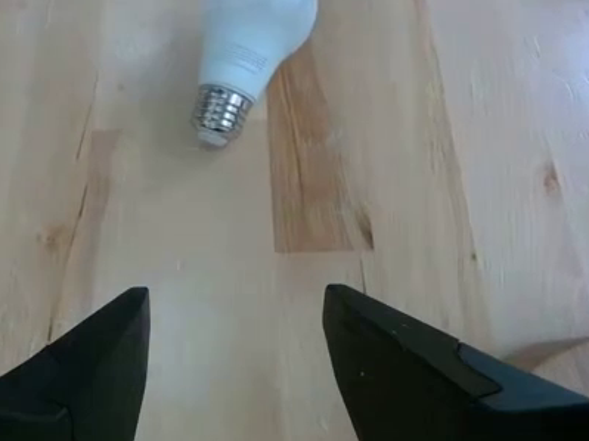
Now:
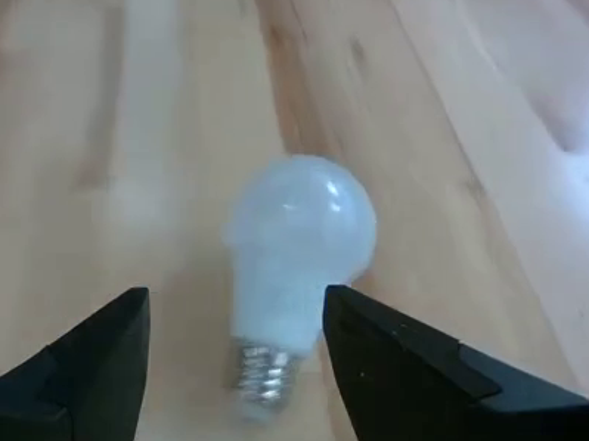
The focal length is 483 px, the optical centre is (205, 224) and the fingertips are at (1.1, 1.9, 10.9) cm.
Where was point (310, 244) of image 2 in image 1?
[264, 10]
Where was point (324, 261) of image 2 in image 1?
[273, 25]
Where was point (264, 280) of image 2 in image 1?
[227, 37]
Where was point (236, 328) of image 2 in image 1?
[202, 77]
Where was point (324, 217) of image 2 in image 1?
out of view
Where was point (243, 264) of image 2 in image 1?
[211, 26]
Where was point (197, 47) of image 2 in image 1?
out of view
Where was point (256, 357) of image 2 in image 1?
[216, 97]
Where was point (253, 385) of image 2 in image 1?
[212, 117]
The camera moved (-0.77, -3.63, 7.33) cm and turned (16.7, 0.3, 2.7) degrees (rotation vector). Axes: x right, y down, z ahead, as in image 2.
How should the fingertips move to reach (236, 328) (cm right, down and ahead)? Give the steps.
In image 1: (202, 77)
Lens distortion: small
Corrected for the turn = (202, 77) rotated by (-16.7, -0.3, -2.7) degrees = (196, 222)
Disparity in y = 222 - 328 = -106 px
Pixels from centre = 222 - 224 = -2 px
Depth = (focal length · move down - pixels from centre · move ahead) / disparity = (483 · (-3.63) - (-2) · 7.33) / (-106) = (-1753.29 - (-14.66)) / (-106) = -1738.63 / (-106) = 16.4 cm
Right of the camera = (x - centre x) · depth / focal length = (236 - 205) · 16.4 / 483 = 1.1 cm
Down from the camera = (y - centre y) · depth / focal length = (328 - 224) · 16.4 / 483 = 3.5 cm
From the fingertips = (right, down, depth) - fingertips = (1.1, 3.5, 16.4) - (1.1, 1.9, 10.9) = (0.0, 1.6, 5.5) cm
Between the fingers? no
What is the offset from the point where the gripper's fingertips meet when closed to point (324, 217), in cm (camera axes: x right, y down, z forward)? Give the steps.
In image 1: out of view, so can't triangulate
Depth by eye ≈ 16.8 cm
Right of the camera = (x - centre x) · depth / focal length = (324 - 205) · 16.8 / 483 = 4.1 cm
Down from the camera = (y - centre y) · depth / focal length = (217 - 224) · 16.8 / 483 = -0.2 cm
From the fingertips = (right, down, depth) - fingertips = (4.1, -0.2, 16.8) - (1.1, 1.9, 10.9) = (3.0, -2.1, 5.9) cm
Between the fingers? no
